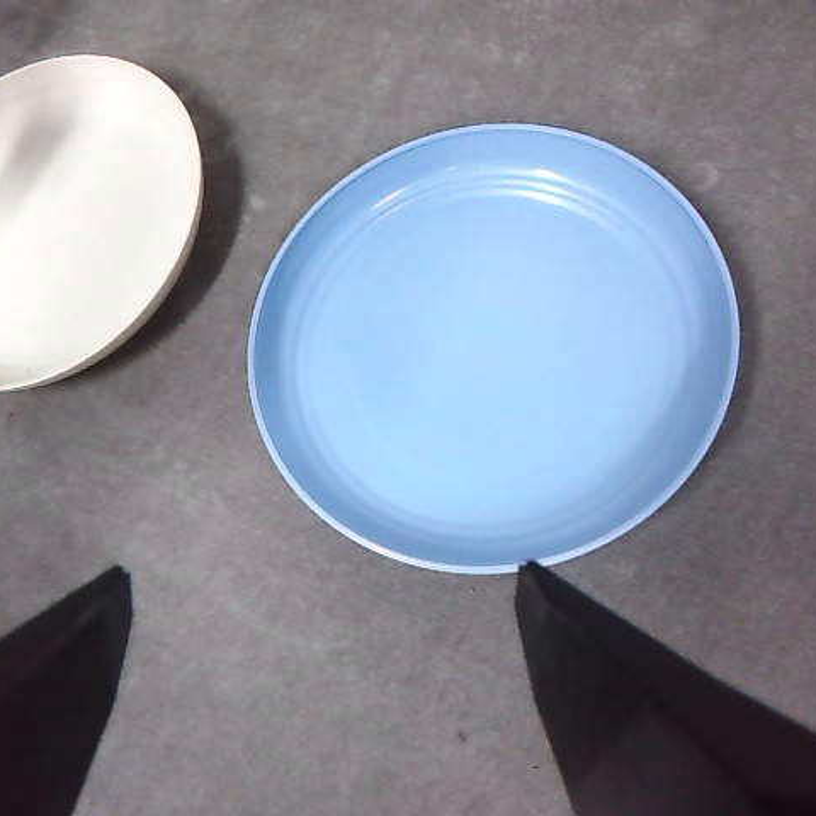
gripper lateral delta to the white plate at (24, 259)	left by 165 mm
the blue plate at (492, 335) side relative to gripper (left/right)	right
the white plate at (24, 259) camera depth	425 mm
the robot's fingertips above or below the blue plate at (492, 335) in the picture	below
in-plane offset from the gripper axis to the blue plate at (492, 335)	right by 74 mm; down by 22 mm
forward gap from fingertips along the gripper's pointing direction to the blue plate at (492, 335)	223 mm
